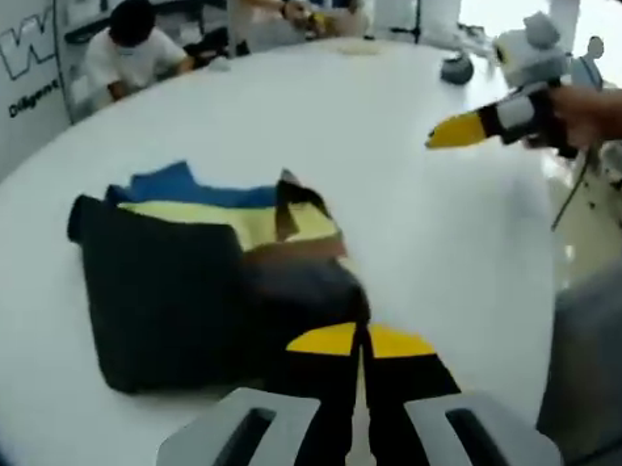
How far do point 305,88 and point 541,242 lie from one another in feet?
1.88

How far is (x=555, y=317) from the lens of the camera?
16.0cm

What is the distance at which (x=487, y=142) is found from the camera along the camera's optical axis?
1.209 ft

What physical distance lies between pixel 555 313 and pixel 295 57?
3.807 feet

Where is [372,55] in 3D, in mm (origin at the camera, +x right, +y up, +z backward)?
(233, 738, -978)

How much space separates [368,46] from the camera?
4.037 feet

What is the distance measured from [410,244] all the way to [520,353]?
0.13 m

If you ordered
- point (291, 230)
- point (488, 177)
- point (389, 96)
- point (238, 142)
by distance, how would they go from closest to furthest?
1. point (291, 230)
2. point (488, 177)
3. point (238, 142)
4. point (389, 96)

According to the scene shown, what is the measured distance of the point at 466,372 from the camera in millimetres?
144

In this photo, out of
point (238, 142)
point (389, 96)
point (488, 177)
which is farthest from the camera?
point (389, 96)

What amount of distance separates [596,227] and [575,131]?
2234mm

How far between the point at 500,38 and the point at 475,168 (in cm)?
17.7

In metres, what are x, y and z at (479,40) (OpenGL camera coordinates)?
(2.098, 2.481, -2.468)

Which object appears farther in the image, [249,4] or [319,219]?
[249,4]

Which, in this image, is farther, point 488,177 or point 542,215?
point 488,177

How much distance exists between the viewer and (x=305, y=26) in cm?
130.7

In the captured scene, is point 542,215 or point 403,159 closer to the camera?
point 542,215

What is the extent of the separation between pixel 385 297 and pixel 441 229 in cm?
9.5

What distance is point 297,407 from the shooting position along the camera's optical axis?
0.203ft

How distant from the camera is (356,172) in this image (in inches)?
12.31

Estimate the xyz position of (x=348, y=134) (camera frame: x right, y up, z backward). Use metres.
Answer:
(0.053, 0.145, -0.392)

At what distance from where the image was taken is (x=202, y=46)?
6.295ft

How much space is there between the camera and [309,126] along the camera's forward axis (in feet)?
1.37
